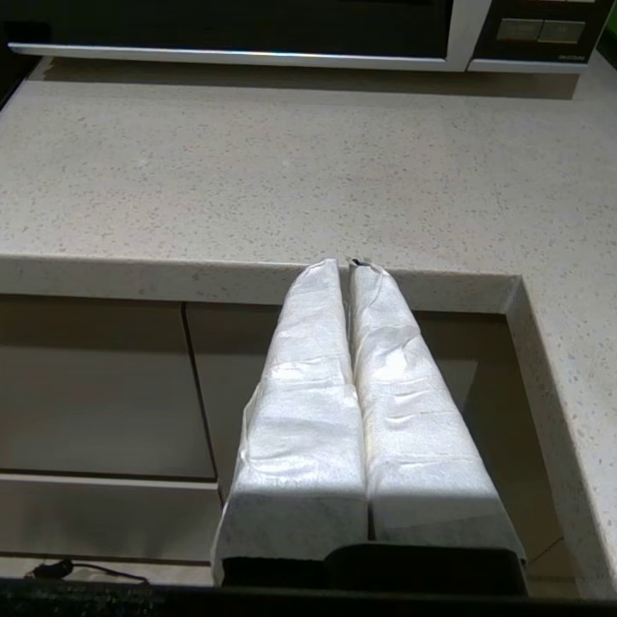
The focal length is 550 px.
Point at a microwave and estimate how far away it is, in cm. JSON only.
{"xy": [403, 35], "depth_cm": 43.7}
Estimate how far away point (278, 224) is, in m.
0.355
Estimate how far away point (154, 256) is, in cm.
34.1
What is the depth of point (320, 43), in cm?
44.5
